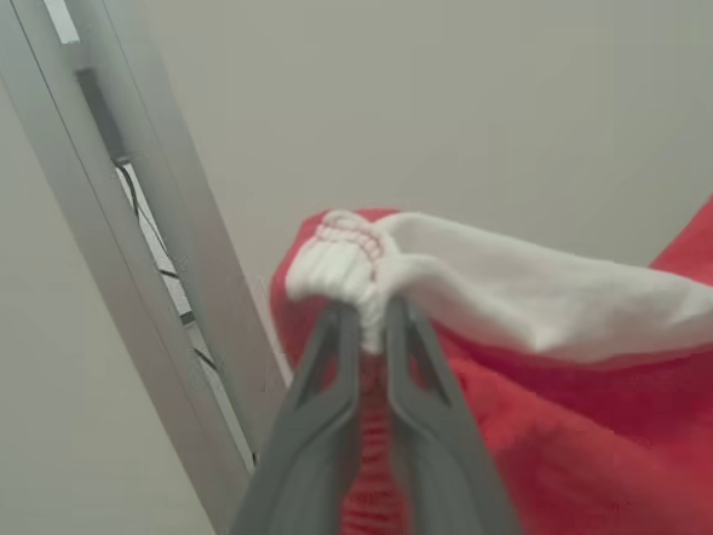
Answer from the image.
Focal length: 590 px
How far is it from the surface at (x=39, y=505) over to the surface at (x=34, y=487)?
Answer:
11 mm
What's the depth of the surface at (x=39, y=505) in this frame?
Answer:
321 mm
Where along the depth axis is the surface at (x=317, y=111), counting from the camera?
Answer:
364 mm
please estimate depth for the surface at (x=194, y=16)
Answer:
325 mm
